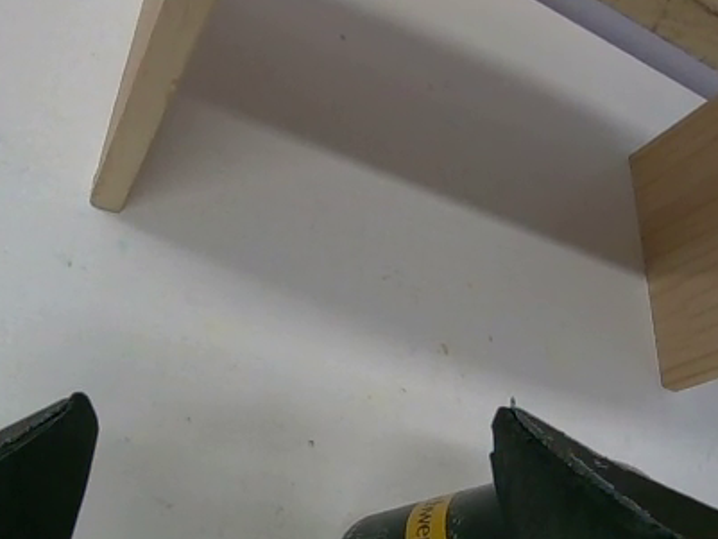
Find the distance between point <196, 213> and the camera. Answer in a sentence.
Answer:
Point <196, 213> has a depth from the camera of 35.3 centimeters.
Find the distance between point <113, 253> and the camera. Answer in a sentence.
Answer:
Point <113, 253> has a depth from the camera of 32.1 centimeters.
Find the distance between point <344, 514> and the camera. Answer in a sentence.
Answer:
Point <344, 514> has a depth from the camera of 32.3 centimeters.
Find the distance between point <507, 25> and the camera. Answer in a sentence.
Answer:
Point <507, 25> has a depth from the camera of 56.7 centimeters.
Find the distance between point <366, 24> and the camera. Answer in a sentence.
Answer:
Point <366, 24> has a depth from the camera of 48.2 centimeters.
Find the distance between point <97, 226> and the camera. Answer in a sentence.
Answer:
Point <97, 226> has a depth from the camera of 32.2 centimeters.
